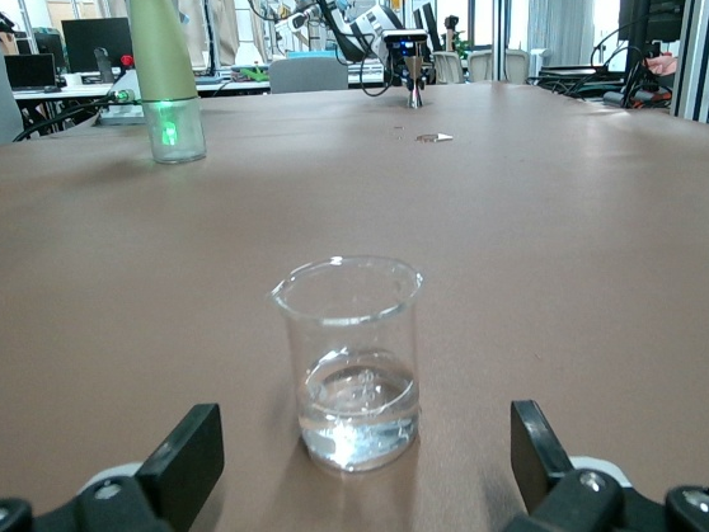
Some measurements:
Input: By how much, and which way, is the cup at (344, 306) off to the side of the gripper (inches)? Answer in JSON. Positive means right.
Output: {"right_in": -0.4}
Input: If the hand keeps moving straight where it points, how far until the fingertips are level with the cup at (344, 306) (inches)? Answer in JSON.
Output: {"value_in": 1.0}
